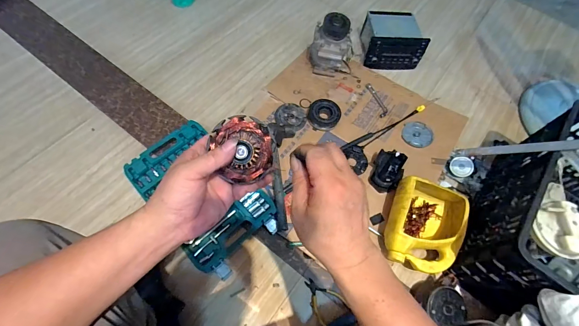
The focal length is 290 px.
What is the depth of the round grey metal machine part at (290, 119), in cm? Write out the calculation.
Edge pixels: (273, 117), (306, 117)
Real span ≈ 10.8 cm
Span in the image = 306 - 273 = 33 px
Depth = focal length · real span / span in the image = 290 · 10.8 / 33 = 94.9 cm
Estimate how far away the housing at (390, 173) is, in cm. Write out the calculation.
Edge pixels: (394, 150), (382, 193)
Real span ≈ 13.1 cm
Span in the image = √((394 - 382)² + (193 - 150)²) = 45 px
Depth = focal length · real span / span in the image = 290 · 13.1 / 45 = 84.4 cm
